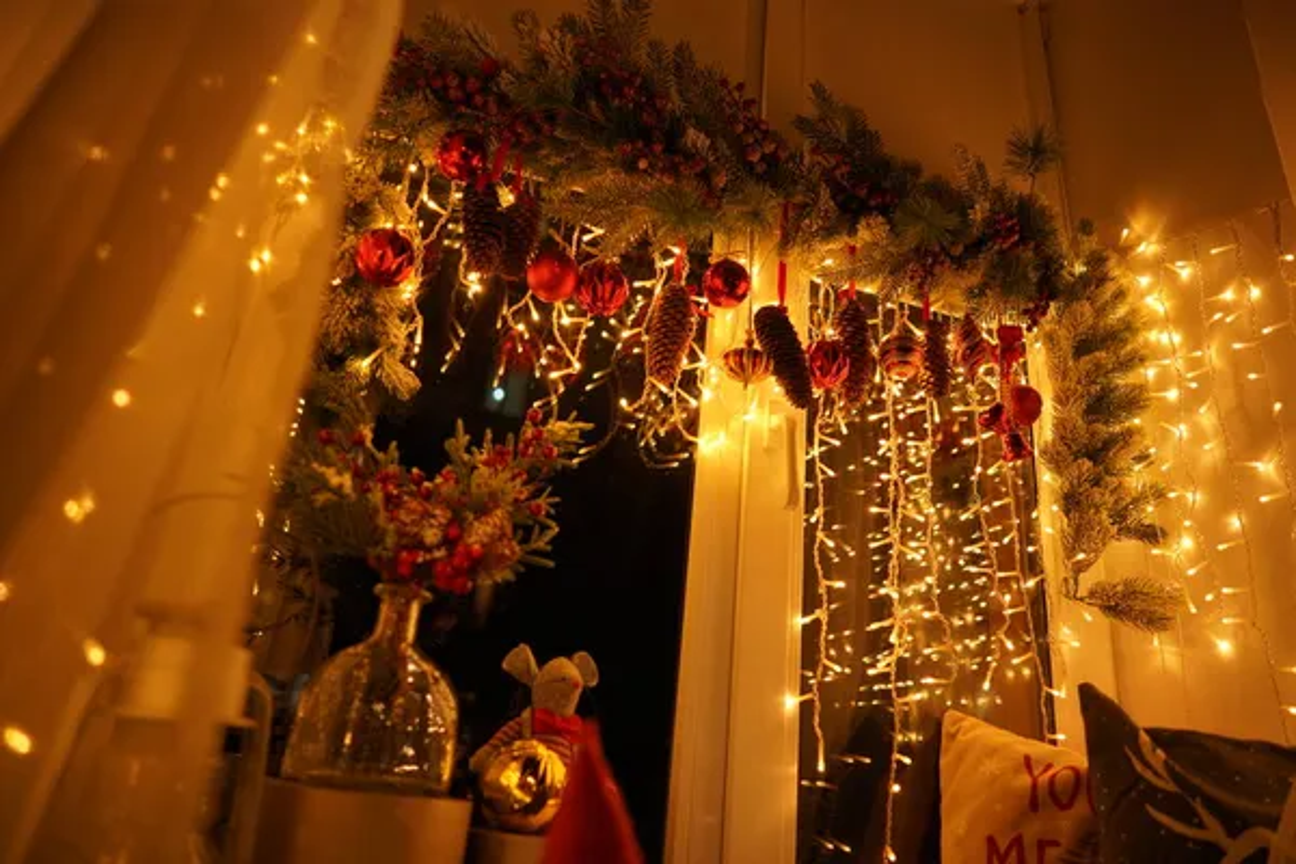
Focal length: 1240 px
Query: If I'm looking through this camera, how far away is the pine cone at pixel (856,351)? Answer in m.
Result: 1.69
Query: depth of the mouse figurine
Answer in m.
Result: 1.40
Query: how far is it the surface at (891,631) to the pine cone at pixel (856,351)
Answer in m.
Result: 0.42
